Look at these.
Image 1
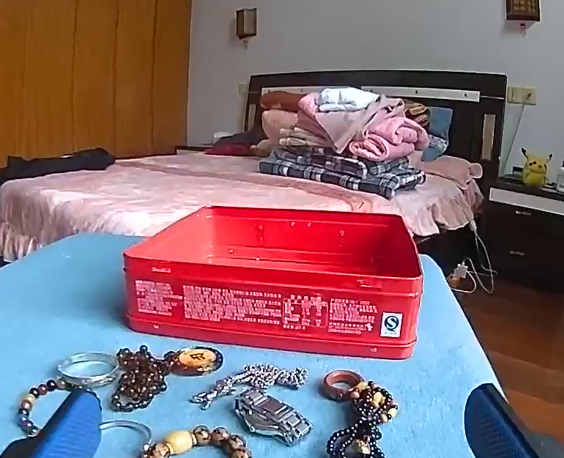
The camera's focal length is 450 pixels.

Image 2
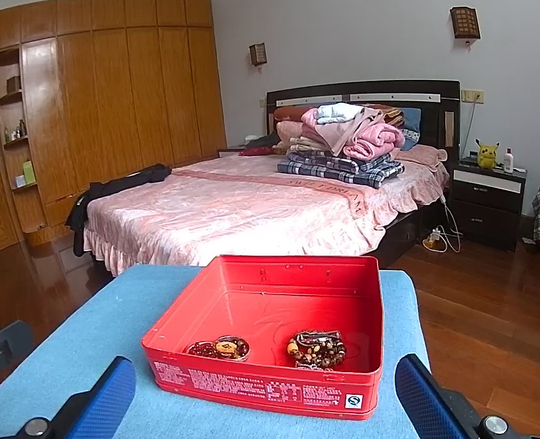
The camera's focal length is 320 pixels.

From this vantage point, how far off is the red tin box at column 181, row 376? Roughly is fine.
0.3 m
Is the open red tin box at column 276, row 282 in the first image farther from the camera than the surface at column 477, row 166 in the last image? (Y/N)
N
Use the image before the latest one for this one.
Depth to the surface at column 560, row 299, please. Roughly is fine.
1.8 m
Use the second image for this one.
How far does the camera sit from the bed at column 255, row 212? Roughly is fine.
1.1 m
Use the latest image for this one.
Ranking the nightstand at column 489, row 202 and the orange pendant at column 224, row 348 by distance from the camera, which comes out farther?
the nightstand
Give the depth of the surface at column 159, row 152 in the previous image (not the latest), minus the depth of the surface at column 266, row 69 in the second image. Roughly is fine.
0.7 m
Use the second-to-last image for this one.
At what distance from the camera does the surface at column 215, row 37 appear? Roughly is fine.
3.7 m
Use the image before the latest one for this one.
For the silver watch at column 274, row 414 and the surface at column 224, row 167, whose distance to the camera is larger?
the surface at column 224, row 167
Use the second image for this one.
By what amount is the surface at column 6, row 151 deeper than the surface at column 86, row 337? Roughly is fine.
2.0 m
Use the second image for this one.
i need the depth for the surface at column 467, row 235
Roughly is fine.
1.8 m
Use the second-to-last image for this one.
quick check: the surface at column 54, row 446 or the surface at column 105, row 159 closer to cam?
the surface at column 54, row 446
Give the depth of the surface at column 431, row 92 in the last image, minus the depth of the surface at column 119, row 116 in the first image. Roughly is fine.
-1.5 m
